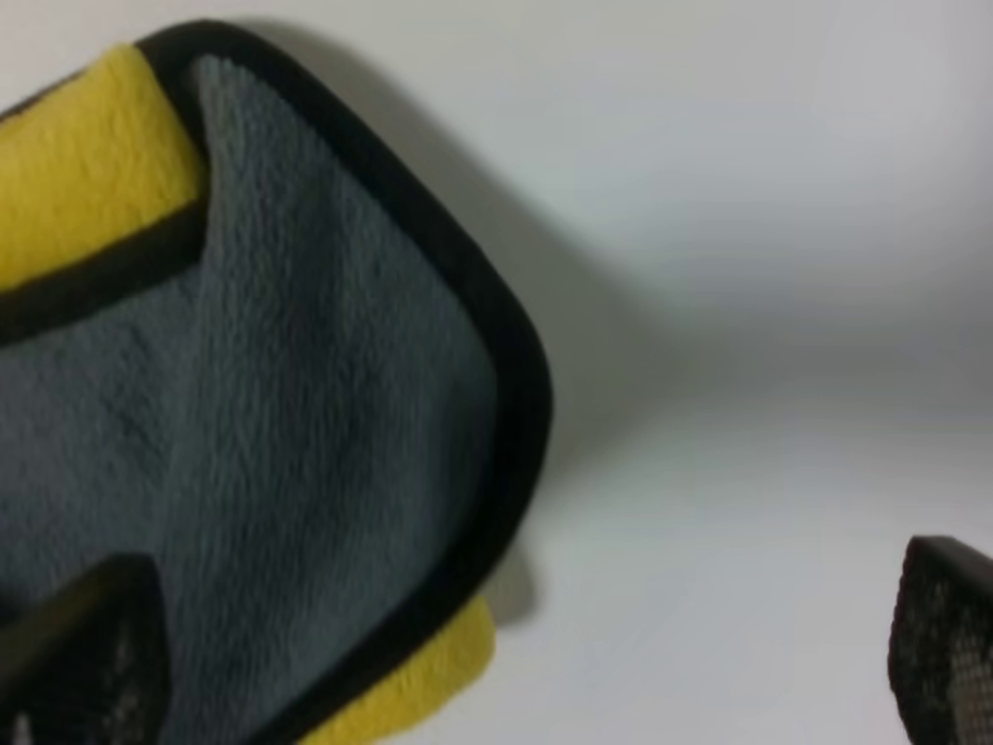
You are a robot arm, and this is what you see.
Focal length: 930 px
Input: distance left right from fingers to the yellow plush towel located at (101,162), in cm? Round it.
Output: left: 8 centimeters
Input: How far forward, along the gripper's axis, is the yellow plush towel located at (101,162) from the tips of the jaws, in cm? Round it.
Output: 8 centimeters
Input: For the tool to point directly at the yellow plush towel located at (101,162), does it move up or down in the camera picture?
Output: up
